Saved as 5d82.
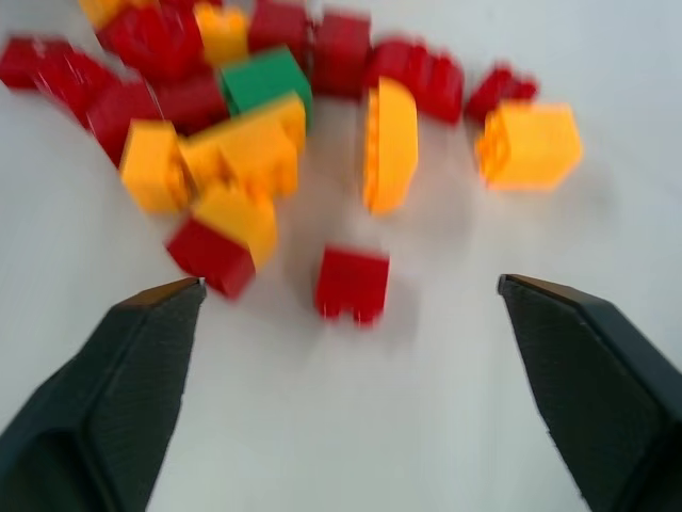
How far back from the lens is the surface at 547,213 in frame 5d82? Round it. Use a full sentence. The distance from the camera to the surface at 547,213 in frame 5d82 is 20 centimeters.
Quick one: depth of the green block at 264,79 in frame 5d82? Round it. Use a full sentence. The estimated depth of the green block at 264,79 in frame 5d82 from the camera is 19 centimeters.
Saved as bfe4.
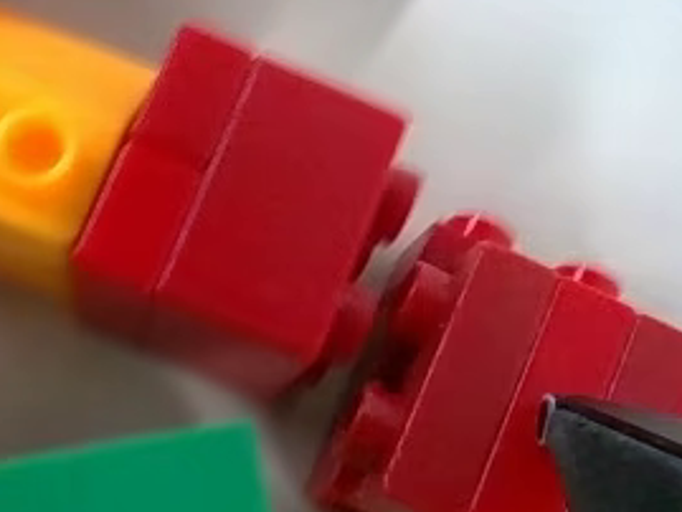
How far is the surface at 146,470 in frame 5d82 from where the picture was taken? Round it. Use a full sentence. The camera depth at the surface at 146,470 in frame 5d82 is 7 centimeters.
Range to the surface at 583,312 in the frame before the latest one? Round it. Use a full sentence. As far as I can tell, the surface at 583,312 in the frame before the latest one is 7 centimeters from the camera.
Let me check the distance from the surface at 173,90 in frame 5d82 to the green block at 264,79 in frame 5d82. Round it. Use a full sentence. Taking depth into account, the surface at 173,90 in frame 5d82 and the green block at 264,79 in frame 5d82 are 4 centimeters apart.
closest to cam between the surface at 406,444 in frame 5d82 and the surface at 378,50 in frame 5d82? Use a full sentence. The nearer to the camera, of the surface at 406,444 in frame 5d82 and the surface at 378,50 in frame 5d82, is the surface at 406,444 in frame 5d82.
